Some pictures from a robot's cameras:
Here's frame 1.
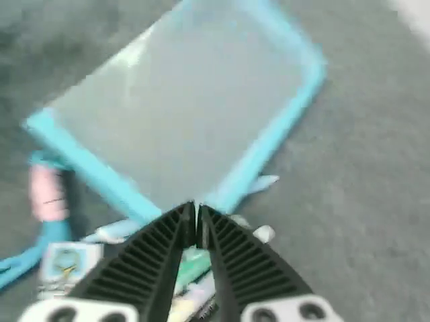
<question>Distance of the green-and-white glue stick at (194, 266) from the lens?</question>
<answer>roughly 0.195 meters</answer>
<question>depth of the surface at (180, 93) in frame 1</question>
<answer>roughly 0.232 meters</answer>
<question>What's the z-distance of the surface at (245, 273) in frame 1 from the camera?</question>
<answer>roughly 0.091 meters</answer>
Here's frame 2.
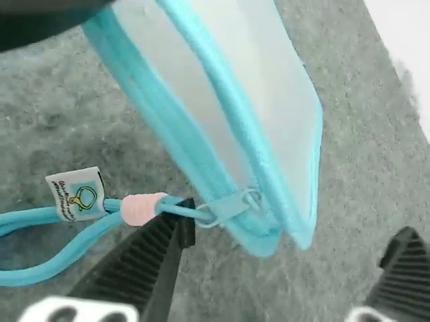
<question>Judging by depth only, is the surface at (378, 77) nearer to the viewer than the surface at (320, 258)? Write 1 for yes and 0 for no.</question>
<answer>0</answer>
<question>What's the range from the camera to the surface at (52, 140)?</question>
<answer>roughly 0.185 meters</answer>
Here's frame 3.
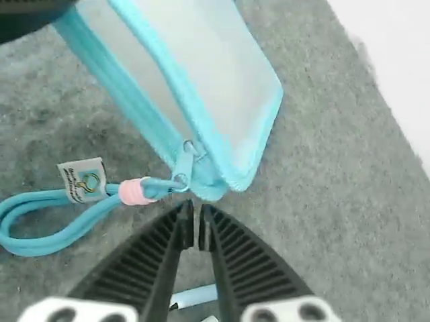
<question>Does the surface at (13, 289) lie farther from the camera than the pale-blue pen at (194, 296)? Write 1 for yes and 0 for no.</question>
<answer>0</answer>
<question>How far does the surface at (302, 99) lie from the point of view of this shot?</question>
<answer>roughly 0.331 meters</answer>
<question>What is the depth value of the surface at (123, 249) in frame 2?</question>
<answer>roughly 0.098 meters</answer>
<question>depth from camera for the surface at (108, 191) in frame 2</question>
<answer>roughly 0.192 meters</answer>
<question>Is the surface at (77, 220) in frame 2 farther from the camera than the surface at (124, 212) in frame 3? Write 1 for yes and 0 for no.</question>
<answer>0</answer>
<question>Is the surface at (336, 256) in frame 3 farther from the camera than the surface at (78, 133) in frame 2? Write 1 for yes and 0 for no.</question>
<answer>1</answer>
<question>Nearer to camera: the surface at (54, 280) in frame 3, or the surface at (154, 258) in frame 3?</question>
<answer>the surface at (154, 258) in frame 3</answer>
